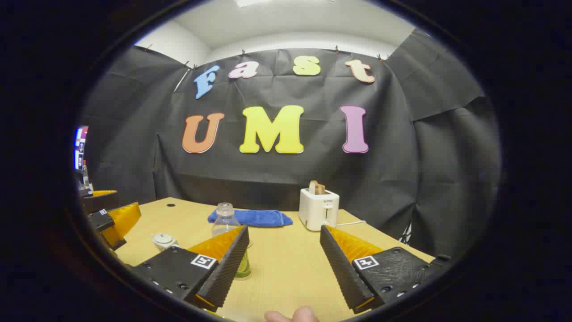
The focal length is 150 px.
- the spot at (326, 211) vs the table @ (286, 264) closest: table @ (286, 264)
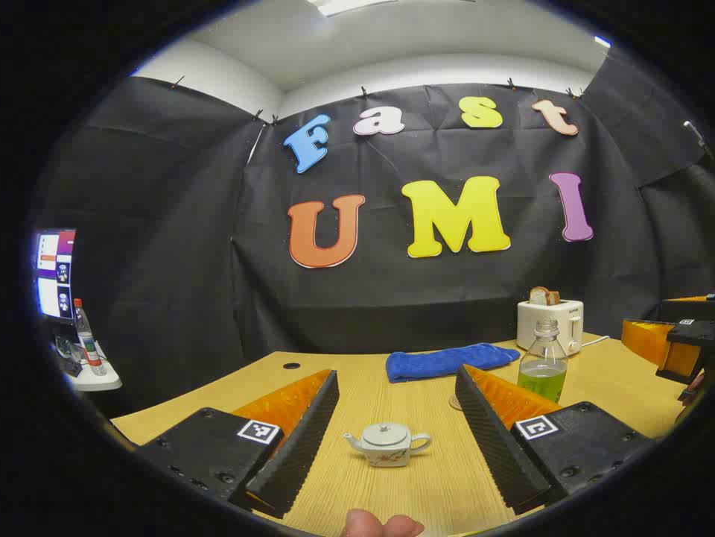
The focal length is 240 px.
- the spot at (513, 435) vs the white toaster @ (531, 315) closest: spot at (513, 435)
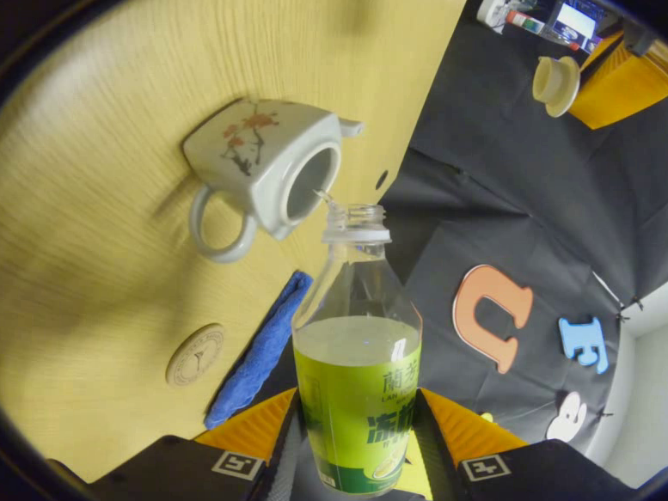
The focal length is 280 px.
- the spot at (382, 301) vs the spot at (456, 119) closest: spot at (382, 301)
